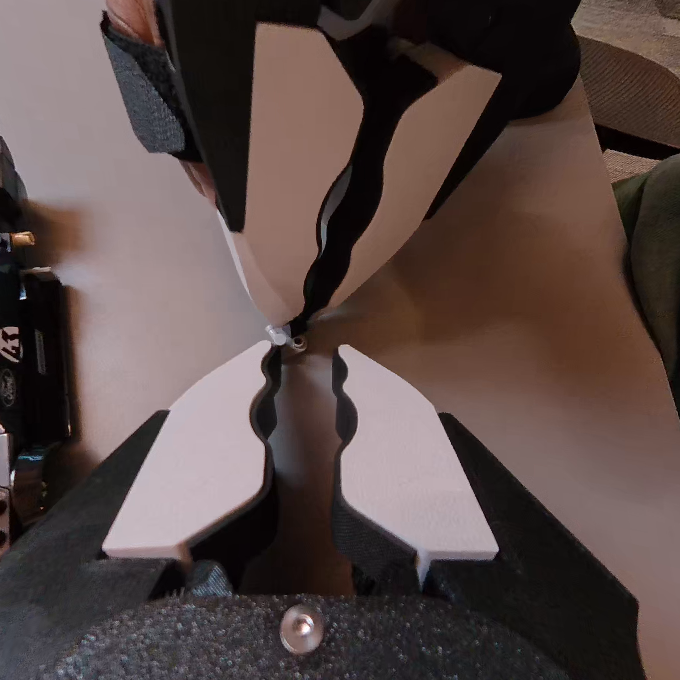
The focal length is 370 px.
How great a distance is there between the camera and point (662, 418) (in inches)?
6.90

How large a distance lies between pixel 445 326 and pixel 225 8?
13.6 centimetres

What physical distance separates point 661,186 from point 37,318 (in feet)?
0.921

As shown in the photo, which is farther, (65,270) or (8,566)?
(65,270)

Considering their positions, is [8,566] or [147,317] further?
[147,317]

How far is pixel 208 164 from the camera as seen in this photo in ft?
0.257

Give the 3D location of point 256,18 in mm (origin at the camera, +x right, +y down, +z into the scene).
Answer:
(-15, -53, 66)

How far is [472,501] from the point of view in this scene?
71 millimetres

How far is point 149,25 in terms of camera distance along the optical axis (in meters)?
0.083

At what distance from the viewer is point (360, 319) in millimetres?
166

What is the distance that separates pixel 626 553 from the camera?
0.148 meters

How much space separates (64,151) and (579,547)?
0.233 meters

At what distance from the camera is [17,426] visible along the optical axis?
103 mm

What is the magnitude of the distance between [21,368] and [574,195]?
268 mm

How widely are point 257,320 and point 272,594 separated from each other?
0.344ft

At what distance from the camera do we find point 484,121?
0.109 metres

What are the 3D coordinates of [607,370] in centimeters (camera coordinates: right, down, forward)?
(12.1, 1.6, 18.0)

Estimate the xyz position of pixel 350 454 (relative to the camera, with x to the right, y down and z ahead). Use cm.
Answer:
(0.2, 2.6, 8.0)

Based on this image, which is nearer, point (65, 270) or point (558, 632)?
point (558, 632)

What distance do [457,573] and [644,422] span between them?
162 millimetres

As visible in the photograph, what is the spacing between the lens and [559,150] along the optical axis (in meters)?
0.231
